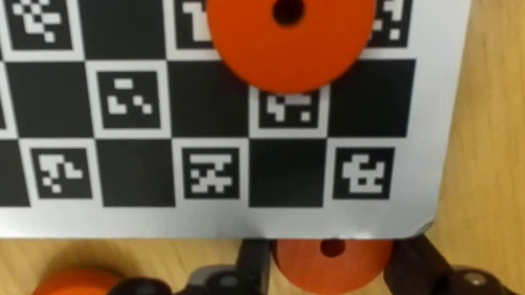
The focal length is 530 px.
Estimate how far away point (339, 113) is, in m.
0.13
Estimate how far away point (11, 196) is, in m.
0.15
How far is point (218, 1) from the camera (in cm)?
11.5
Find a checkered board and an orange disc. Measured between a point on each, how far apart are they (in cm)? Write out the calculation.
Checkered board: pixel (9, 99), depth: about 13.5 cm
Orange disc: pixel (290, 3), depth: about 11.9 cm
Difference across the image: about 7.2 cm
Depth difference = 13.5 - 11.9 = 1.6 cm
Distance = sqrt(difference across the image^2 + depth difference^2) = sqrt(7.2^2 + 1.6^2) = 7.4 cm
